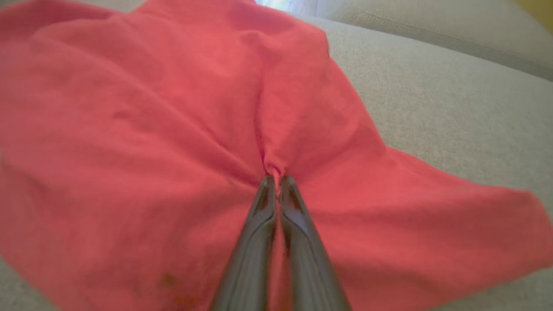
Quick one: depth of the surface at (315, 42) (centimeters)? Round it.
11
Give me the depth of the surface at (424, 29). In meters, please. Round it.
0.40
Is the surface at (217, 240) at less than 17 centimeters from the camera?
Yes
